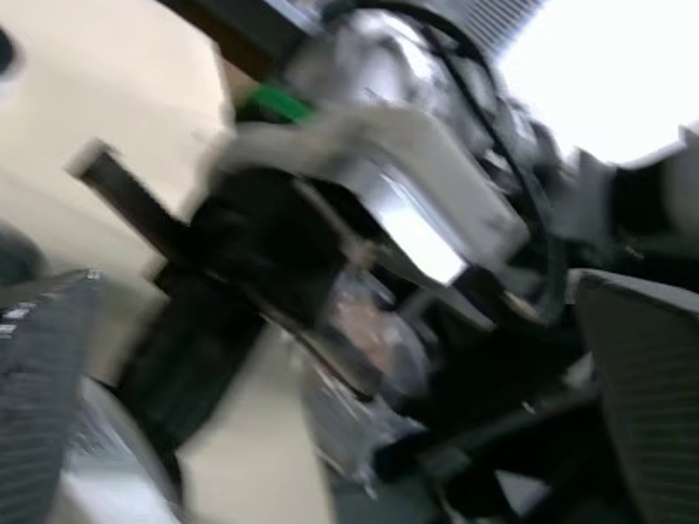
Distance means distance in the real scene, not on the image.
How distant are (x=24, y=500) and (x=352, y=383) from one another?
0.153 meters

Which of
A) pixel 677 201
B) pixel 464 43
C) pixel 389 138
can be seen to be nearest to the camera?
pixel 389 138

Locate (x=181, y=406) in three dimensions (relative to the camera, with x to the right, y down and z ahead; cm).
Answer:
(-4.8, 4.2, 19.0)

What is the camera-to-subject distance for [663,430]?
0.274 ft

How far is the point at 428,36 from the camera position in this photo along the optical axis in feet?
0.846

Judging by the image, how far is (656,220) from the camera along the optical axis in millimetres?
371

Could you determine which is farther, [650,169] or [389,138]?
[650,169]

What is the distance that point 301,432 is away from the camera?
31.1cm

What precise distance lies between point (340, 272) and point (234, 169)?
0.049 metres

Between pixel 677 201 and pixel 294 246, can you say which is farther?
pixel 677 201

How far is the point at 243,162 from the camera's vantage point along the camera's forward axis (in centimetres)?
21.5

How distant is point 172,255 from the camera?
0.212m

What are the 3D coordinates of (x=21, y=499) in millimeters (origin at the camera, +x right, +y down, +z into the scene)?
(-36, 26, 70)

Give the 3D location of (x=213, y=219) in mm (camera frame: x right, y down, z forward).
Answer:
(-43, -14, 210)

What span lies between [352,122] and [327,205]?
0.034 metres

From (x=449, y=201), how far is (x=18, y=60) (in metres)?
0.250

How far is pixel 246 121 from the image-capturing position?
0.229 metres

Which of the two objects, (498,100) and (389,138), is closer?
(389,138)

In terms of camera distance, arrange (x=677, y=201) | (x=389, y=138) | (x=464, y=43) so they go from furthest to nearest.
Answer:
(x=677, y=201) → (x=464, y=43) → (x=389, y=138)

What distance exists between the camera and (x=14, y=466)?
0.068 metres

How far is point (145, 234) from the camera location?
208 mm

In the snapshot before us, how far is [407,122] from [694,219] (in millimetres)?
243

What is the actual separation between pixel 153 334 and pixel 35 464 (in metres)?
0.129
